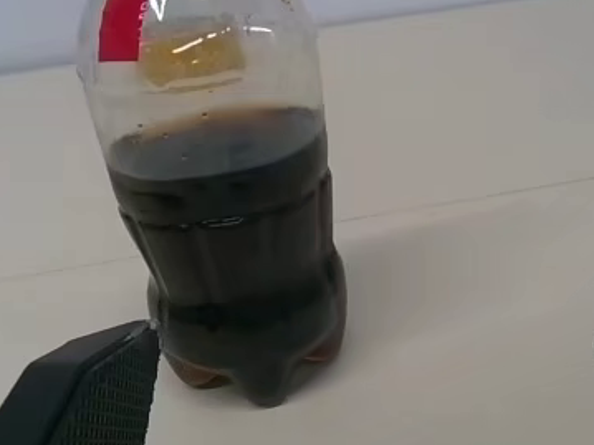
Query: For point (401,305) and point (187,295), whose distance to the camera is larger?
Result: point (401,305)
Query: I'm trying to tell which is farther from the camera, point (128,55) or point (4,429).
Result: point (128,55)
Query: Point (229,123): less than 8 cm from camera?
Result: no
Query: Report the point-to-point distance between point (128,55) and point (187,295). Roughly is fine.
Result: 7 cm
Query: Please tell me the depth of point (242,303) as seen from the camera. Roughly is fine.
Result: 19 cm
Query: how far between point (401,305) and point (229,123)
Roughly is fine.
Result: 11 cm
